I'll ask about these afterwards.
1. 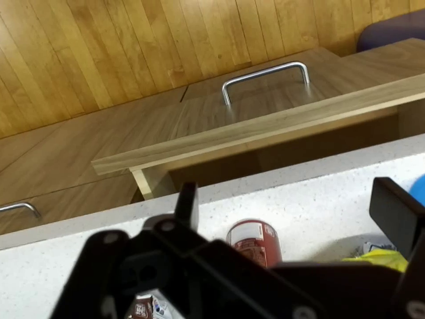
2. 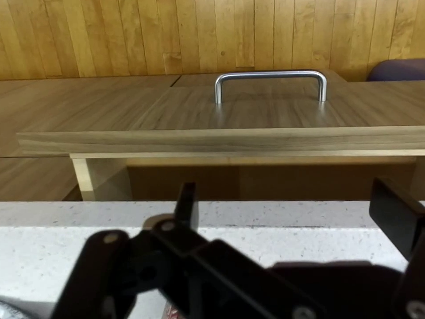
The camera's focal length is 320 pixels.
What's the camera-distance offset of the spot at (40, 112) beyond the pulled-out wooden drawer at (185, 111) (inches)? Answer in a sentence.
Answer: The spot at (40, 112) is 14.3 inches farther back.
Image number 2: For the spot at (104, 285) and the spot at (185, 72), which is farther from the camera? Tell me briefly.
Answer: Farther: the spot at (185, 72)
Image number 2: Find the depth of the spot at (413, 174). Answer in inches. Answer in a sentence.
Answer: That's 14.4 inches.
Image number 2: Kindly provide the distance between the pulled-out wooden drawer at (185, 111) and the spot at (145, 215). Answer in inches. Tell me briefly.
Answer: Around 4.1 inches.
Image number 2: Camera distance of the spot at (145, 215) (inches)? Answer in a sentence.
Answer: I'd say 10.3 inches.
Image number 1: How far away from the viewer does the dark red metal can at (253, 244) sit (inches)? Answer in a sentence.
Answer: It's about 12.1 inches away.
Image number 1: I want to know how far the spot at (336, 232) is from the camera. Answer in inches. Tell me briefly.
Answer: 13.7 inches or so.
